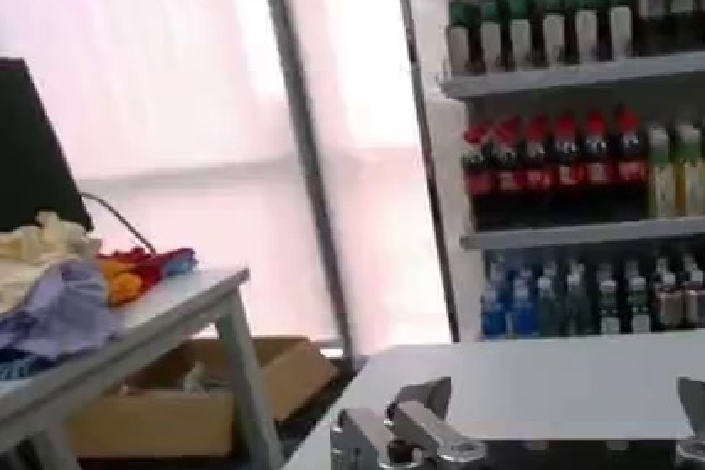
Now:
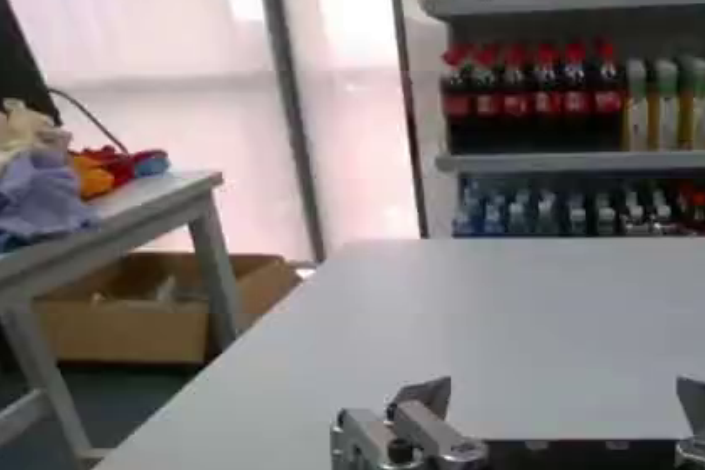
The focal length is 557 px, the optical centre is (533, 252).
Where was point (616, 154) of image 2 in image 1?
[643, 222]
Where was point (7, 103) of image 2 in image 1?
[41, 216]
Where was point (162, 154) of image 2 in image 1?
[190, 252]
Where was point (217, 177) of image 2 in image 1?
[244, 273]
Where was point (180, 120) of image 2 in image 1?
[207, 208]
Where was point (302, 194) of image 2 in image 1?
[326, 274]
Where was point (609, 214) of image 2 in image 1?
[640, 283]
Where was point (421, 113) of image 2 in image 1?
[444, 190]
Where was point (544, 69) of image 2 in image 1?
[565, 142]
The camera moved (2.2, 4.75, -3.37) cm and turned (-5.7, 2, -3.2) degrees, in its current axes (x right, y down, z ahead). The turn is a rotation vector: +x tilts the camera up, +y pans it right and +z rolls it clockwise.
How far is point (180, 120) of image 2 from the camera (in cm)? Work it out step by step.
Match in image 1: (207, 208)
Lens distortion: small
Without the rotation = (207, 208) rotated by (5.7, -2, 3.2) degrees = (180, 131)
Shift in y = 131 - 120 = 11 px
Pixels from centre = 131 - 252 = -121 px
Depth = (focal length * move down - pixels from centre * move ahead) / shift = (557 * 4.75 - (-121) * (-3.37)) / 11 = (2645.75 - 407.77) / 11 = 2237.98 / 11 = 203.5 cm
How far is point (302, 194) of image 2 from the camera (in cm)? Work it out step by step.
Match in image 1: (326, 274)
Lens distortion: small
Without the rotation = (326, 274) rotated by (5.7, -2, 3.2) degrees = (304, 206)
Shift in y = 206 - 194 = 12 px
Pixels from centre = 206 - 252 = -46 px
Depth = (focal length * move down - pixels from centre * move ahead) / shift = (557 * 4.75 - (-46) * (-3.37)) / 12 = (2645.75 - 155.02) / 12 = 2490.73 / 12 = 207.6 cm
